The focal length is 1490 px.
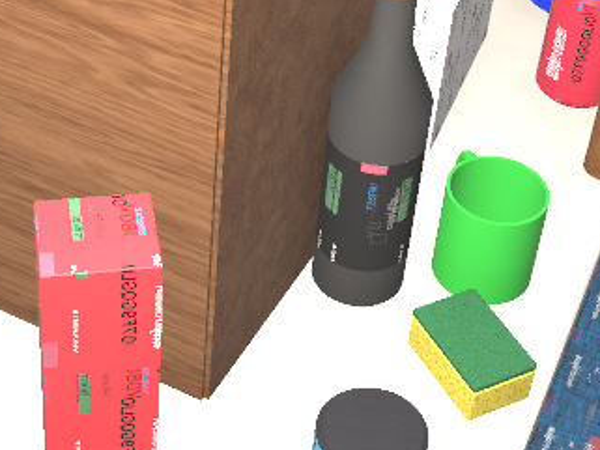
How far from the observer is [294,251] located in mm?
1186

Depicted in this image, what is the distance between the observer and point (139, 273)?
90.8cm

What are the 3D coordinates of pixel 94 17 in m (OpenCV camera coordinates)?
(-0.130, -0.131, 0.932)

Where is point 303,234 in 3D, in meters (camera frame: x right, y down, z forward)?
(0.003, 0.007, 1.193)

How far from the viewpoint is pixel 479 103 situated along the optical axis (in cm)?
141.0

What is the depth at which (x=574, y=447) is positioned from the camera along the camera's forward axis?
6.893 feet

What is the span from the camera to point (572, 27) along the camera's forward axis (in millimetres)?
1354

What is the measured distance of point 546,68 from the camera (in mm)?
1404

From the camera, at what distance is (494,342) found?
3.721 ft

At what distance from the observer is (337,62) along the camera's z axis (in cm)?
110.8

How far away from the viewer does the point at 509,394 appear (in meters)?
1.129
